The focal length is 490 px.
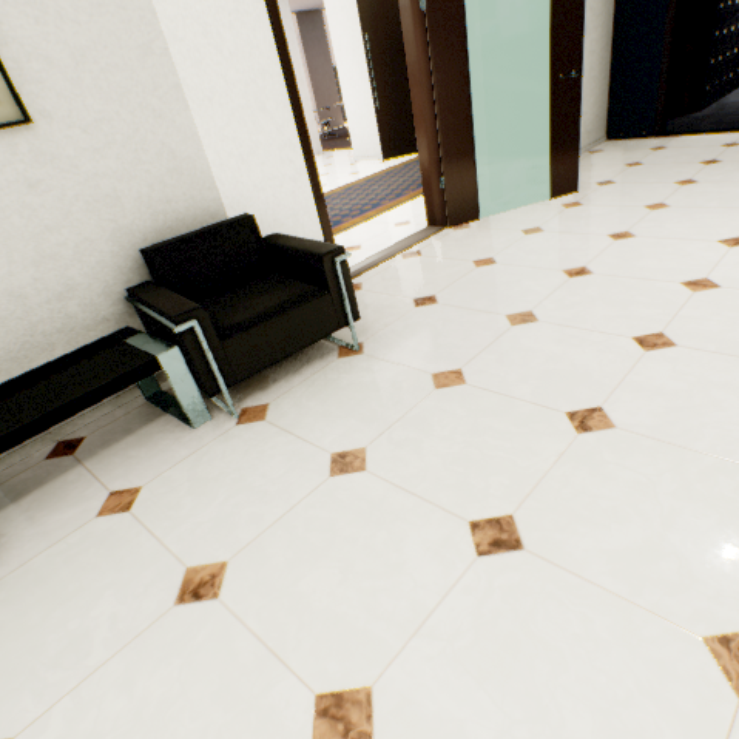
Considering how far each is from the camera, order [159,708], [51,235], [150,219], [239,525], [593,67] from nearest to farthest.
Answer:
[159,708] → [239,525] → [51,235] → [150,219] → [593,67]

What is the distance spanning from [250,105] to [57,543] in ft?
8.92

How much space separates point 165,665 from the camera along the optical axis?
1487 mm

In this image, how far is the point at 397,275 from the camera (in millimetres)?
4054

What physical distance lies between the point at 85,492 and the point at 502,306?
256cm

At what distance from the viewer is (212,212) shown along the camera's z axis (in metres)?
3.23

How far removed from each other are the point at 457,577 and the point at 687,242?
316 cm

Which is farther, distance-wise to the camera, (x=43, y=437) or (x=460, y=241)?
(x=460, y=241)

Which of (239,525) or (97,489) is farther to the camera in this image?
(97,489)

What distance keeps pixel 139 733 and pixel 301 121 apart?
3478 mm

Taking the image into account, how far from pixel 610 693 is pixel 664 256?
9.97 feet

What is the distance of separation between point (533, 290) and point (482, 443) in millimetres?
1595

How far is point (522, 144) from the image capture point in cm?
554

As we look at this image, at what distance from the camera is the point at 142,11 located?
277 centimetres

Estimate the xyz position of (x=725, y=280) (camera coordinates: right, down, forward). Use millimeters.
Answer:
(2119, -518, 2902)

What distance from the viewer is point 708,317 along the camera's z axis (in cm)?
259

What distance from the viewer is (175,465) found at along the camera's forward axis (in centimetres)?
240

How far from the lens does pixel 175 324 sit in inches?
93.3

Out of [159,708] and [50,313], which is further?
[50,313]

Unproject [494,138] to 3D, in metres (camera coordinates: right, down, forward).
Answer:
(1.27, -2.30, 5.16)

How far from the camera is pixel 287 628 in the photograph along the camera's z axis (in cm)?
151

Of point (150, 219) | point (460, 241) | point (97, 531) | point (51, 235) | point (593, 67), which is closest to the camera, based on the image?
point (97, 531)

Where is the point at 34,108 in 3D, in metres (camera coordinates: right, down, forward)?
(-1.58, -1.21, 2.52)
